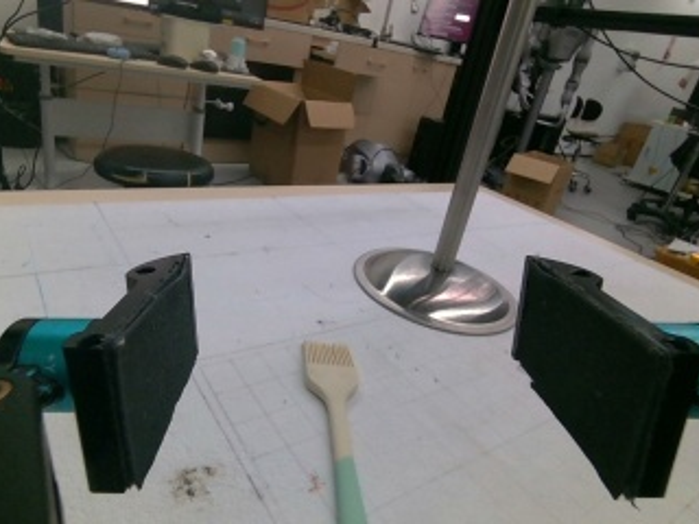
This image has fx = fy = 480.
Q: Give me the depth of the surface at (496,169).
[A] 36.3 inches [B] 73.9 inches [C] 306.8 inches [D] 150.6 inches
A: D
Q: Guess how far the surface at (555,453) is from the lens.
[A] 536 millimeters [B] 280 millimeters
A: B
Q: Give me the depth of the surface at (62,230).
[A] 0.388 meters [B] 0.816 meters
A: A
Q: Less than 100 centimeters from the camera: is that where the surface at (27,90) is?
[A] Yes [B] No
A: B
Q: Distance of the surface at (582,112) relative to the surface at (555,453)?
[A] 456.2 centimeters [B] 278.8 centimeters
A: A
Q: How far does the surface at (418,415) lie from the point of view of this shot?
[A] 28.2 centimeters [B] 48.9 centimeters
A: A
